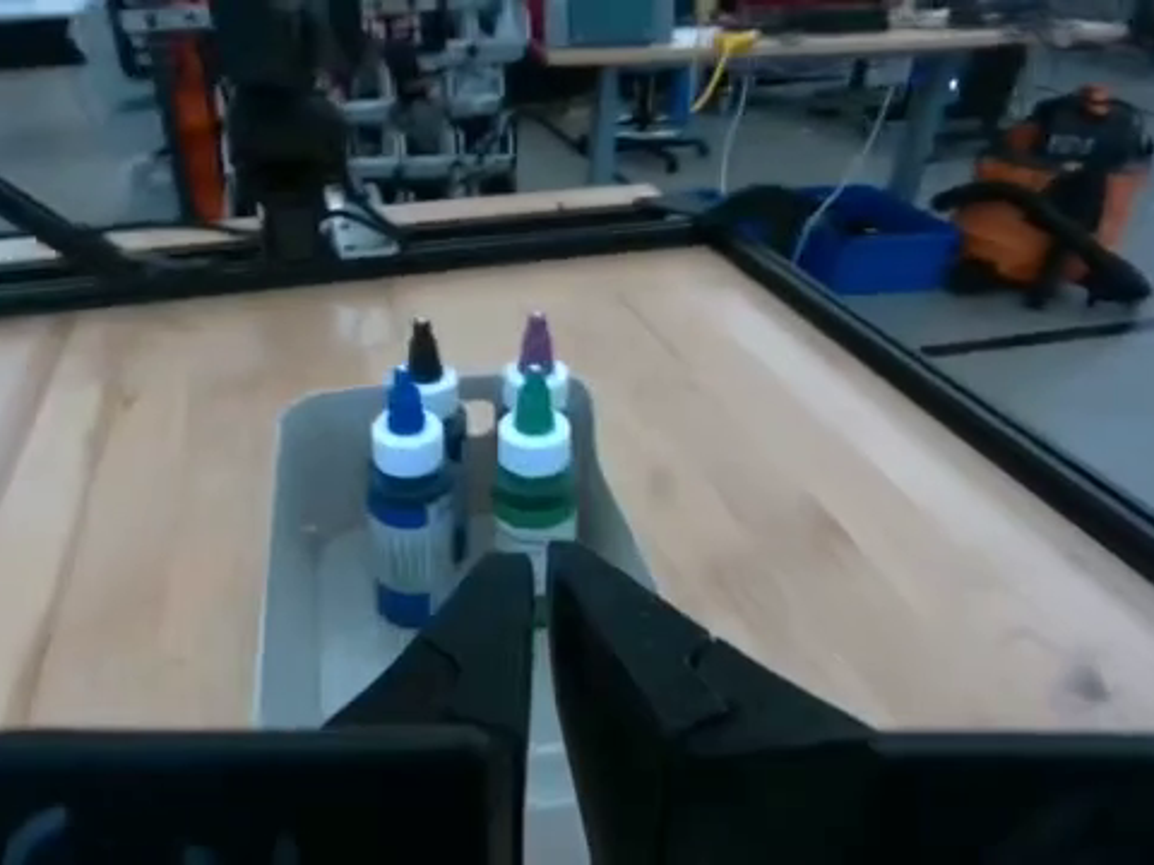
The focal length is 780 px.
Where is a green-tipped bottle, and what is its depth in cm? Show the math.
Position in the image: (532, 488)
Opposite edges: (494, 482), (573, 482)
Span in the image = 573 − 494 = 79 px
Real span ≈ 3.0 cm
Distance from the camera = focal length × real span / span in the image = 780 × 3.0 / 79 = 29.6 cm
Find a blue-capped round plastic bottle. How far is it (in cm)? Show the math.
Position in the image: (407, 472)
Opposite edges: (369, 497), (450, 497)
Span in the image = 450 − 369 = 81 px
Real span ≈ 3.1 cm
Distance from the camera = focal length × real span / span in the image = 780 × 3.1 / 81 = 29.9 cm
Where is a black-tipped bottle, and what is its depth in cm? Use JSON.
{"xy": [436, 376], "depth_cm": 31.5}
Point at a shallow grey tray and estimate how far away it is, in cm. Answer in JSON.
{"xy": [328, 640], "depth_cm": 33.3}
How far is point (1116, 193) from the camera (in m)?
2.26
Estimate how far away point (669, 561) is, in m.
0.37
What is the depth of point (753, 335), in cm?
55.9
